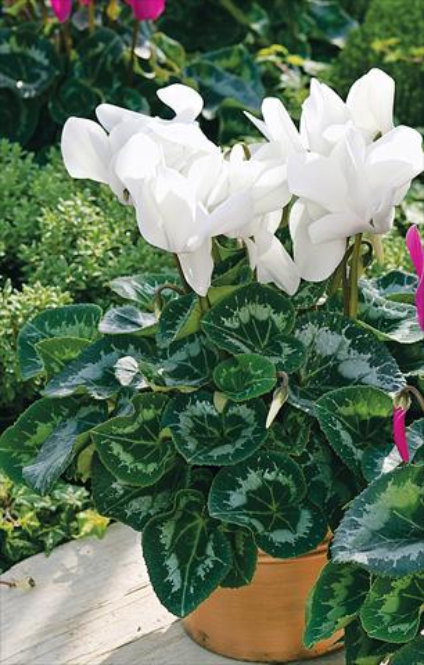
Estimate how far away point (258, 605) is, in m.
2.00
